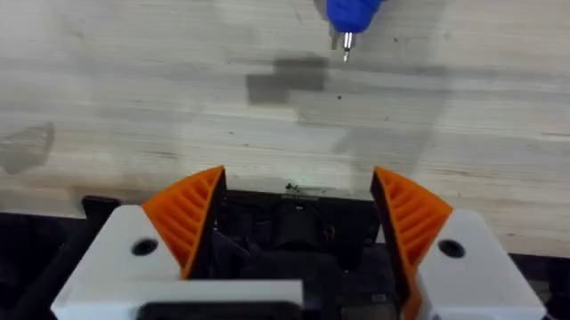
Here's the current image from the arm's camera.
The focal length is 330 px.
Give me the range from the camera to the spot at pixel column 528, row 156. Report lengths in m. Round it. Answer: Approximately 0.35 metres
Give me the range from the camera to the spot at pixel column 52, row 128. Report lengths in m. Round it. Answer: Approximately 0.36 metres
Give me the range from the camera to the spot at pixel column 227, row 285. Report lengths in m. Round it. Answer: Approximately 0.10 metres
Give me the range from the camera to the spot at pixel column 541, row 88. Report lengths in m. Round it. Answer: Approximately 0.31 metres
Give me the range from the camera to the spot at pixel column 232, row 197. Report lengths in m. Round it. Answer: Approximately 0.39 metres
